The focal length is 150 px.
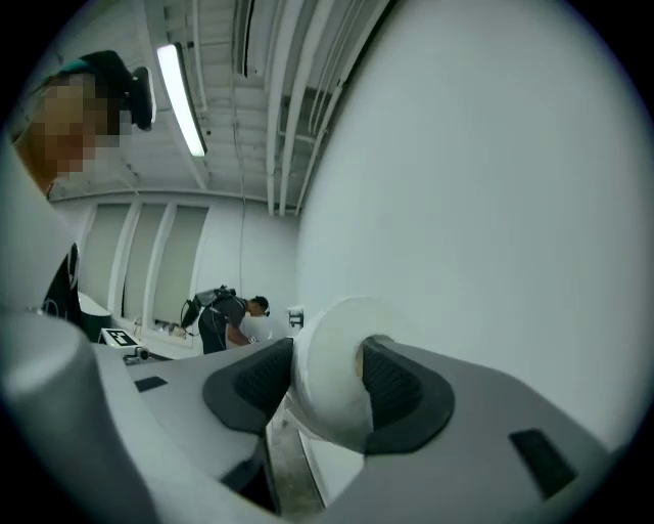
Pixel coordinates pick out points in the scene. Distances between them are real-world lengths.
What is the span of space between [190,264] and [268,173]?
5.991ft

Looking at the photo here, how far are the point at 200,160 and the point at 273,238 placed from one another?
1685 millimetres

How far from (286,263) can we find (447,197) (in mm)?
2277

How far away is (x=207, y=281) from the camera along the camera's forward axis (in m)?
1.928

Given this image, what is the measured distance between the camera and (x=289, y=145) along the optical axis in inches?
48.42

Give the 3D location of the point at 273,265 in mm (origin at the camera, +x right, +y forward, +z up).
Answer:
(-820, 2267, -75)

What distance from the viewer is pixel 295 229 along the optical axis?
8.318 ft

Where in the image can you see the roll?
[333,375]

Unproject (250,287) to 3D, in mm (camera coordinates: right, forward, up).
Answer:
(-1110, 2089, -383)

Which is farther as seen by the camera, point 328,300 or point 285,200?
point 285,200

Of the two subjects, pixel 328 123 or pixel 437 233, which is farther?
pixel 328 123

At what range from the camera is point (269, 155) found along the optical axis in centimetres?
133.5

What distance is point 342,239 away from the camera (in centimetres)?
63.0

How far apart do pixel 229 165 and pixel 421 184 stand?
2589 mm

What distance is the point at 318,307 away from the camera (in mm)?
874

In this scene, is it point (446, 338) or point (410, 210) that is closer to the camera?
point (446, 338)

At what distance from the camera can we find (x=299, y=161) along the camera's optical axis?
180.2 cm

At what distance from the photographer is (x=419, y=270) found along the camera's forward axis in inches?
9.95
